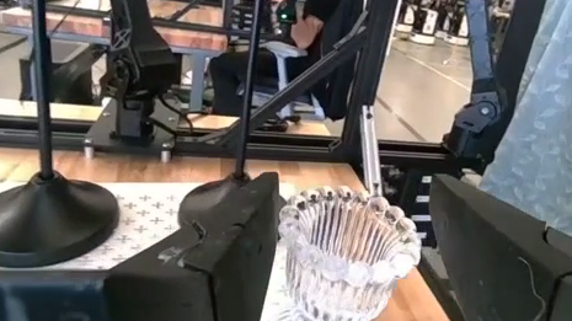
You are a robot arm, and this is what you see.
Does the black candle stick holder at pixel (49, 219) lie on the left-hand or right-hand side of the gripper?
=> left
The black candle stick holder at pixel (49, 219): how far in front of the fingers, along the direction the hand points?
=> 7.5 centimeters
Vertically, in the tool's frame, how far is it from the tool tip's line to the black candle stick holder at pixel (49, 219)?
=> 5.5 centimeters down
